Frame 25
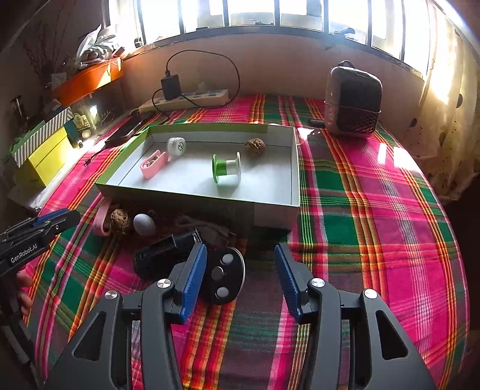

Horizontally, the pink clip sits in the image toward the left.
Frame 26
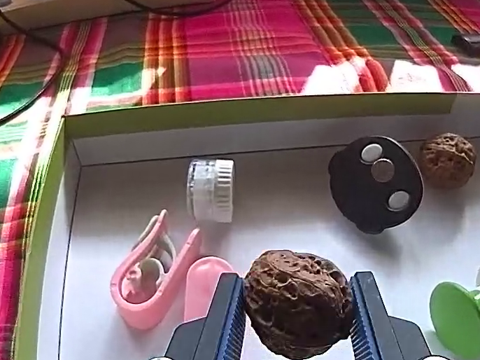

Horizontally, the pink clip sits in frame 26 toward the left.
